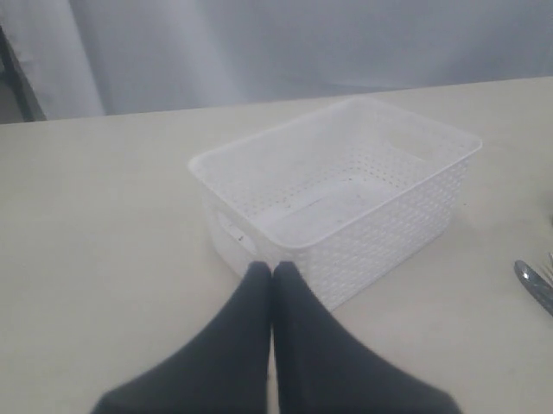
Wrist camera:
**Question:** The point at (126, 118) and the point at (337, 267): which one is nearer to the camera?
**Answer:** the point at (337, 267)

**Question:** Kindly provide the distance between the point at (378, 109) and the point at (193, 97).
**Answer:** 43.8 centimetres

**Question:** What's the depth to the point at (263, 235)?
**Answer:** 26.1 centimetres

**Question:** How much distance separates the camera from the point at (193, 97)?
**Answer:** 77.2 centimetres

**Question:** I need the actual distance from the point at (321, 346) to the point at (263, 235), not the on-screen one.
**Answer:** 18.8 centimetres

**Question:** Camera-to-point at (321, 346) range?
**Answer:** 7.3 centimetres

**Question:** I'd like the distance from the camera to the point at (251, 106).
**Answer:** 66.6 centimetres

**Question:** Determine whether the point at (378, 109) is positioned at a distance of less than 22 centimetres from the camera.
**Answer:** no

